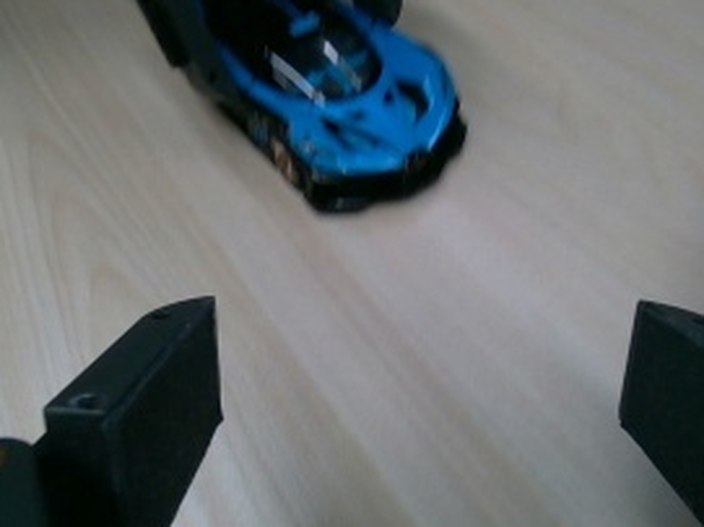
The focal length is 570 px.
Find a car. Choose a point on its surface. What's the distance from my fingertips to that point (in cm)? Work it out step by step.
Where the fingertips would meet: at (410, 321), depth ~ 11.2 cm
Car: at (336, 94), depth ~ 19.0 cm
Forward = object depth - fingertip depth = 19.0 - 11.2 = 7.8 cm
Right of the fingertips ~ -1.9 cm
Down from the fingertips ~ -7.2 cm
Distance = sqrt(forward**2 + right**2 + down**2) = sqrt(7.8**2 + (-1.9)**2 + (-7.2)**2) = 10.8 cm
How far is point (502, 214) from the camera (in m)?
0.186
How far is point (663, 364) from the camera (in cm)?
8.5
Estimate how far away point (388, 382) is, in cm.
15.2
